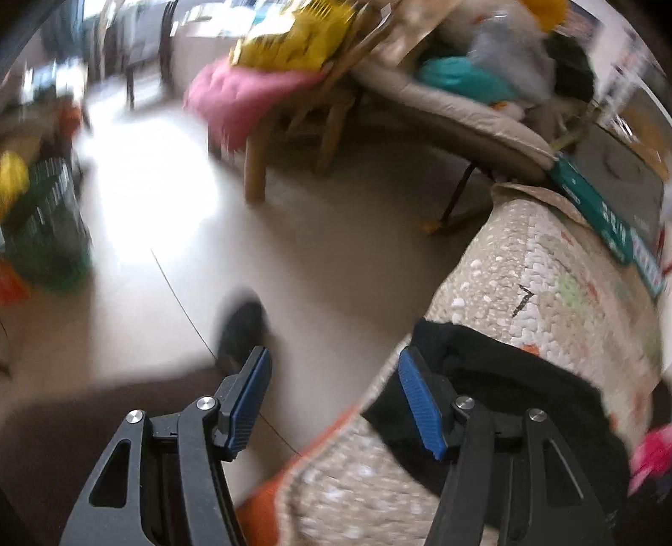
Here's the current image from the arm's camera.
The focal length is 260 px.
<question>Determine whether the pink cushion at (244, 99) is positioned farther from the camera than the spot at (507, 379). Write 1 for yes and 0 for no.</question>
<answer>1</answer>
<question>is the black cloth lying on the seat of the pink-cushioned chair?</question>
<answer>no, it's lying on the quilted cover.</answer>
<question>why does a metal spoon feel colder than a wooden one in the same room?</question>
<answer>metal conducts heat away from your hand faster than wood does.</answer>
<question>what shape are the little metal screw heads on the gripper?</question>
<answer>small and round</answer>
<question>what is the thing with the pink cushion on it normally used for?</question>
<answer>sitting on</answer>
